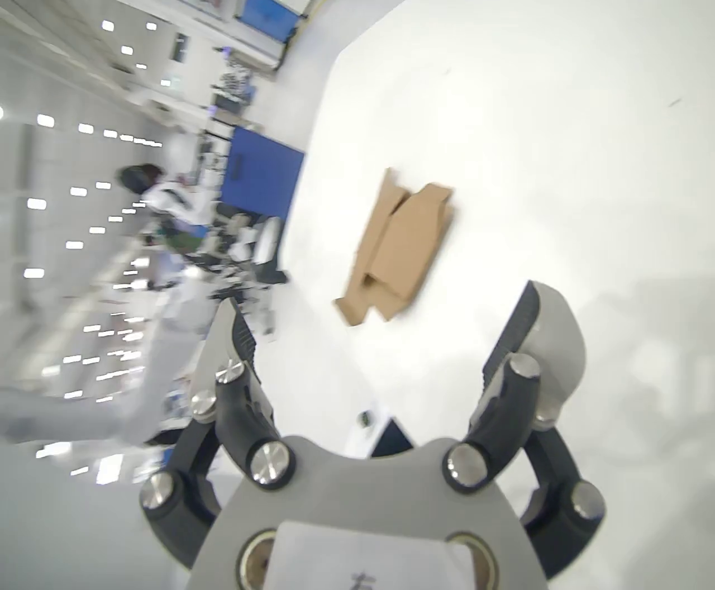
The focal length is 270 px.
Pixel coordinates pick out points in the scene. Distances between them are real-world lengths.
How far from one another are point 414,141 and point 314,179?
353 millimetres

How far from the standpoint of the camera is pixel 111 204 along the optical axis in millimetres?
5145

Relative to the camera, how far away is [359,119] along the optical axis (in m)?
0.52

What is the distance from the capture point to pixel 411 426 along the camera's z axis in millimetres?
286

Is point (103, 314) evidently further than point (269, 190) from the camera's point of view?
Yes

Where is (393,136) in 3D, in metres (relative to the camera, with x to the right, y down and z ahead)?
(0.046, -0.226, 0.411)

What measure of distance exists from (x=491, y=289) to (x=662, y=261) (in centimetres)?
11.0

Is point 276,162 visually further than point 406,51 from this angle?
Yes

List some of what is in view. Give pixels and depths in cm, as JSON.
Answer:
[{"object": "carton", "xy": [398, 246], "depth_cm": 33.0}]

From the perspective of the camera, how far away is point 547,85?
0.748ft

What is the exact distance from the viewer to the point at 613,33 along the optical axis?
188 mm

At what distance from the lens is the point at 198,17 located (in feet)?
13.70

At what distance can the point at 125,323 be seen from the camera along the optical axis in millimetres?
4796

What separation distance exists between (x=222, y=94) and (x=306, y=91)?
9.901 ft

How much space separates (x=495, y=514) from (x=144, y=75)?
757.3 cm

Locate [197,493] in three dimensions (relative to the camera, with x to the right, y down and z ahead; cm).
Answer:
(-4.5, 5.7, 6.8)

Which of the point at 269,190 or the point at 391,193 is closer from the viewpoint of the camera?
the point at 391,193

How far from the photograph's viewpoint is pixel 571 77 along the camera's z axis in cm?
21.2
